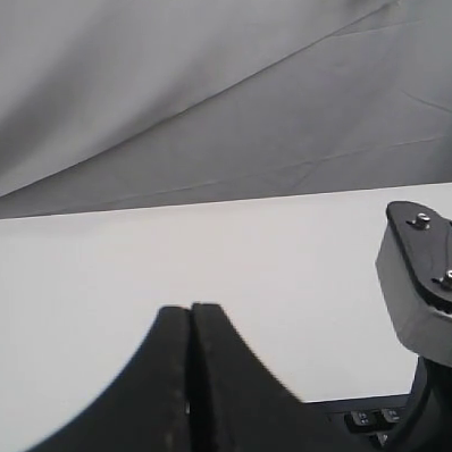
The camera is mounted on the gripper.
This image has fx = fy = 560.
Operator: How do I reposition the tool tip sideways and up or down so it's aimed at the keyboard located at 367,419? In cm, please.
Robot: 10.1 right and 14.6 down
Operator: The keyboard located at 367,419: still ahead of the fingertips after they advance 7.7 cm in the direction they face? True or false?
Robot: true
